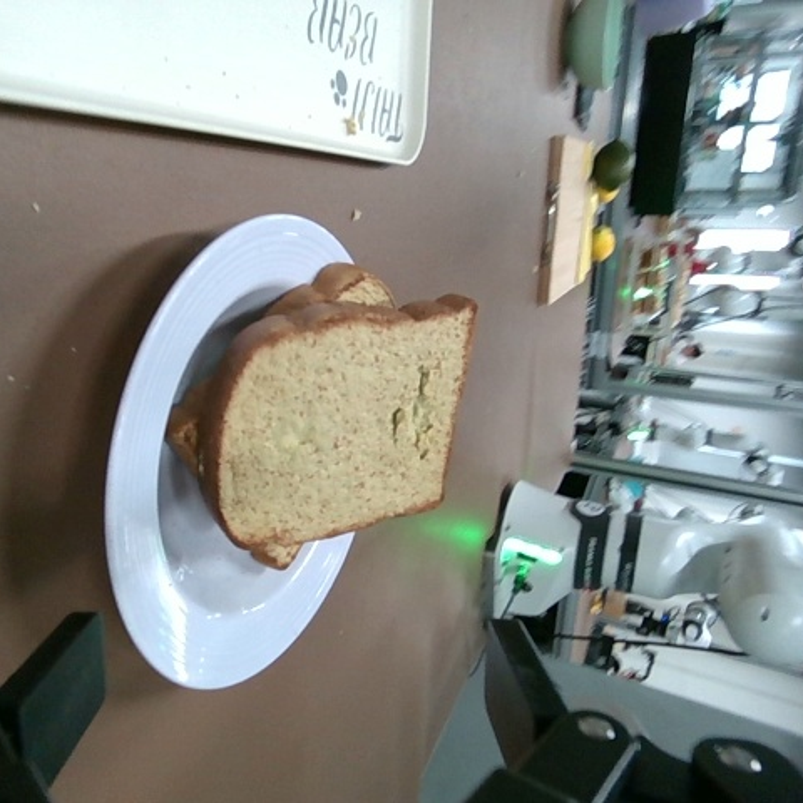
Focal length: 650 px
Would someone who claims the plate @ (211, 618) lies left of the image centre be mistaken?
a. yes b. no
-> b. no
To get the plate @ (211, 618) out of the picture by the shortest sideways route, do I slide it right or left?
a. right b. left
-> b. left
